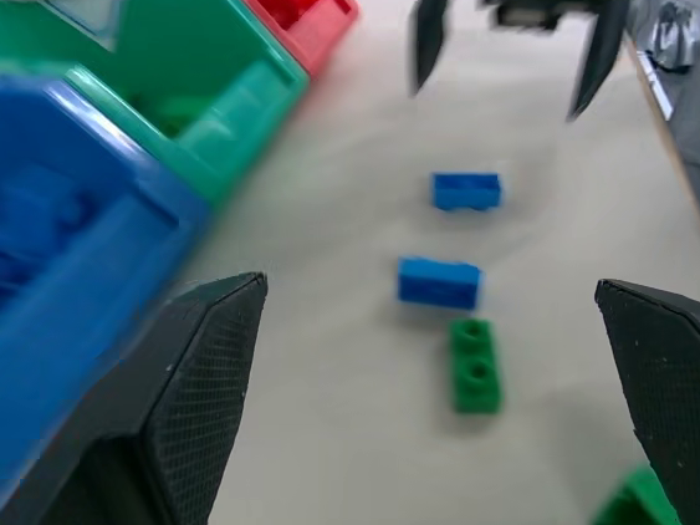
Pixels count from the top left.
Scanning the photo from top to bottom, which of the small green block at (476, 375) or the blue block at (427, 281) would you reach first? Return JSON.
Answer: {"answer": "the blue block"}
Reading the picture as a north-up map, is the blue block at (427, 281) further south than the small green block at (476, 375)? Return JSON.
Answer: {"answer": "no"}
